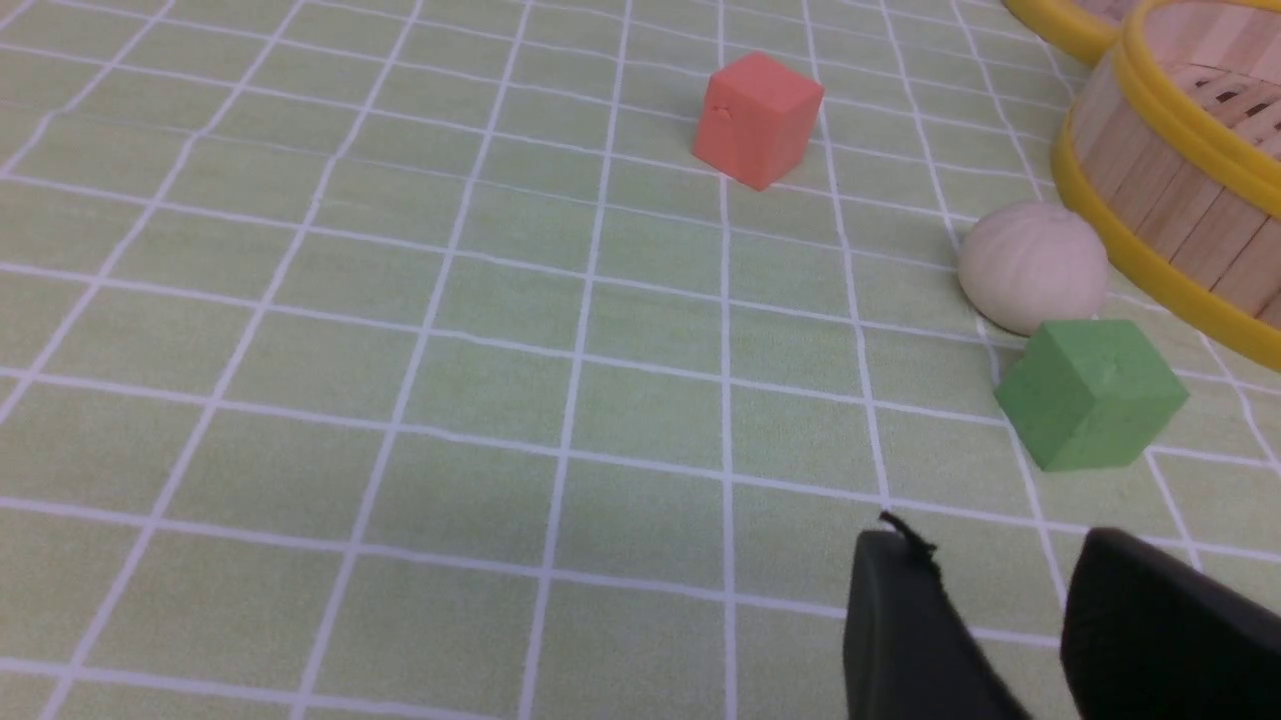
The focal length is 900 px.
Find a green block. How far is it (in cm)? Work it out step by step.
Position in the image: (1092, 393)
Edges: (1029, 451), (1144, 336)
Span in the image = √((1144 - 1029)² + (451 - 336)²) = 163 px
Real span ≈ 5.0 cm
Distance = focal length · real span / span in the image = 900 · 5.0 / 163 = 27.6 cm
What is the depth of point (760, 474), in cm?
26.4
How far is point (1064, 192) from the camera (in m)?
0.404
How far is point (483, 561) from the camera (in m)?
0.227
